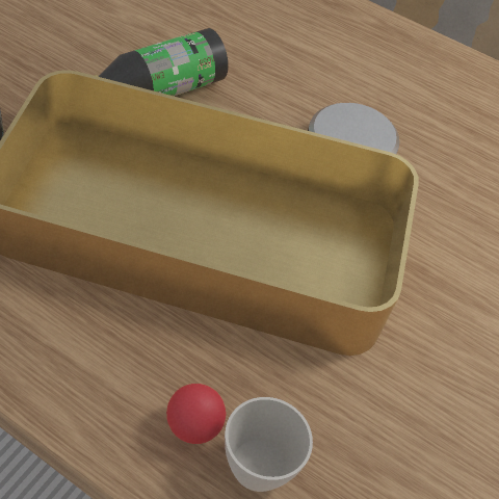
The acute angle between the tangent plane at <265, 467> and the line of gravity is 90°.
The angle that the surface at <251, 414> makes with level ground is 81°.
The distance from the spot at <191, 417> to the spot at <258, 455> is 63 mm.
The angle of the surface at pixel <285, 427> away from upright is 12°.
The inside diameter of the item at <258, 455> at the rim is 55 mm.
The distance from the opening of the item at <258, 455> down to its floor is 46 mm.
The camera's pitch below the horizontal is 52°.
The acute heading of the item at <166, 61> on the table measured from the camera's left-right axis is 32°.
